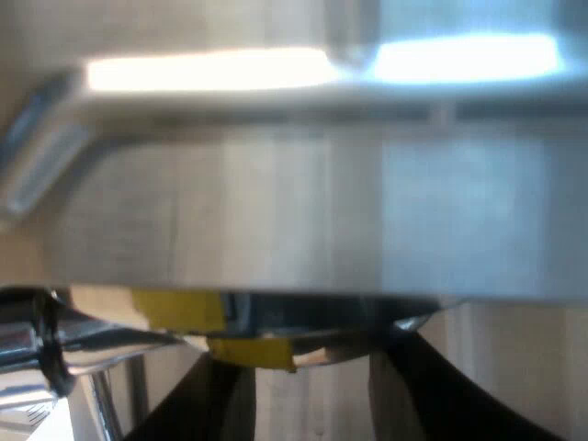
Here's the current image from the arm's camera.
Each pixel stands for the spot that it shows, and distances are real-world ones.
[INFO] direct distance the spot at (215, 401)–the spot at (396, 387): 2.8 cm.
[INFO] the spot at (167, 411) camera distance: 7.6 cm.
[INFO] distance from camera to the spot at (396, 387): 8.6 cm.
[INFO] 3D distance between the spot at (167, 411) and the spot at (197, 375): 1.0 cm.
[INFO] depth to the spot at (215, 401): 8.0 cm.
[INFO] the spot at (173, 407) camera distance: 7.7 cm.
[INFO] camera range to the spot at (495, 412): 7.1 cm.
